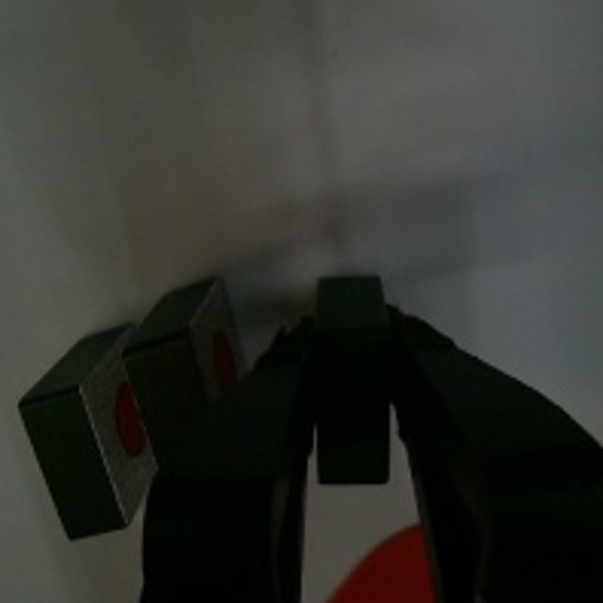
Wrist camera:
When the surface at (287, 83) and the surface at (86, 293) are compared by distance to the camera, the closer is the surface at (287, 83).
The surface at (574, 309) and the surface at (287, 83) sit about 102 millimetres from each other.
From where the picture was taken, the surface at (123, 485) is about 145 millimetres away.
